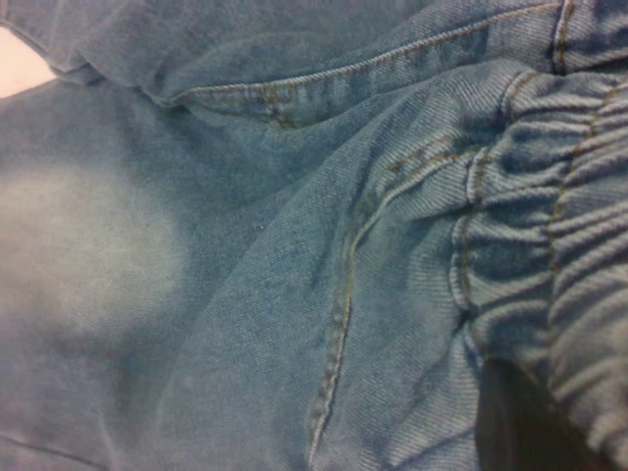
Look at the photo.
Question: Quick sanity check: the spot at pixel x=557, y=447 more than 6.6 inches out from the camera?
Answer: No.

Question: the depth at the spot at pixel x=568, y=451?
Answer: Around 4.4 inches.

